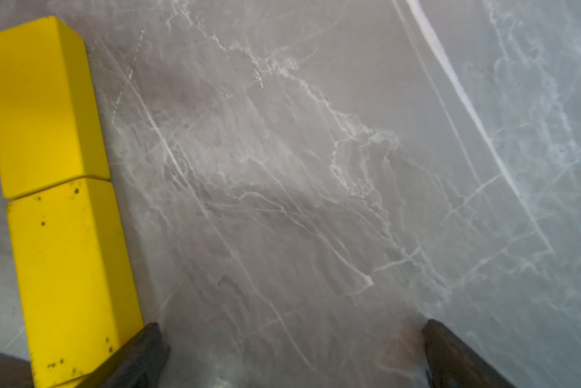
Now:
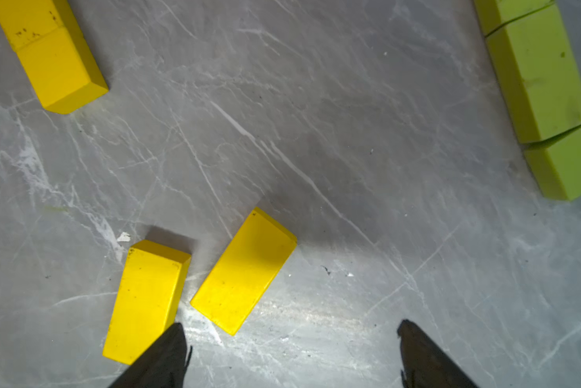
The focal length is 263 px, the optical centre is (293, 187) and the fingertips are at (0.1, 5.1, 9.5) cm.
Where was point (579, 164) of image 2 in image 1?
out of view
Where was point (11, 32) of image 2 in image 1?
[39, 358]
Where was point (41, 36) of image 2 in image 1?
[83, 375]
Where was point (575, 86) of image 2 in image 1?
out of view
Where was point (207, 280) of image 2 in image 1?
out of view
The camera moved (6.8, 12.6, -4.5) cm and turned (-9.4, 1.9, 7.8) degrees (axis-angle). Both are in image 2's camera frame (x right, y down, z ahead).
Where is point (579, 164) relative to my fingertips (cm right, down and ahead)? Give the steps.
Match in image 1: out of view, so can't triangulate
Estimated depth ≈ 14.1 cm
Right of the camera = (x − centre x) × depth ÷ focal length = (579 − 293) × 14.1 ÷ 263 = 15.3 cm
Down from the camera = (y − centre y) × depth ÷ focal length = (164 − 187) × 14.1 ÷ 263 = -1.2 cm
From the fingertips = (right, down, depth) − fingertips = (15.3, -1.2, 14.1) − (0.1, 5.1, 9.5) = (15.2, -6.3, 4.6) cm
Between the fingers? no
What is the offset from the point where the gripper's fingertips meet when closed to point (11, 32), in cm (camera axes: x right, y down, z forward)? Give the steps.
Match in image 1: (39, 358)
Lens distortion: small
Corrected for the turn = (39, 358) rotated by (9.4, -1.9, -7.8) degrees = (69, 336)
Shift in y = 336 − 32 = 304 px
Pixels from centre = 336 − 187 = 149 px
Depth = (focal length × move down − pixels from centre × move ahead) ÷ shift = (263 × 12.6 − 149 × (-4.5)) ÷ 304 = (3313.8 − (-670.5)) ÷ 304 = 3984.3 ÷ 304 = 13.1 cm
Right of the camera ≈ -14.1 cm
Down from the camera ≈ -7.2 cm
From the fingertips = (right, down, depth) − fingertips = (-14.1, -7.2, 13.1) − (0.1, 5.1, 9.5) = (-14.2, -12.3, 3.6) cm
Between the fingers? no
